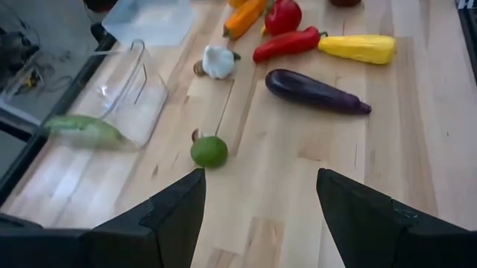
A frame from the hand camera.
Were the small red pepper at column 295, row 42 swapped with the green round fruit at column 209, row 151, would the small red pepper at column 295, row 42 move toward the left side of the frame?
yes

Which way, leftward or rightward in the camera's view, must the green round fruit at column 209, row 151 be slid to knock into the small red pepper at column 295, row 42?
rightward

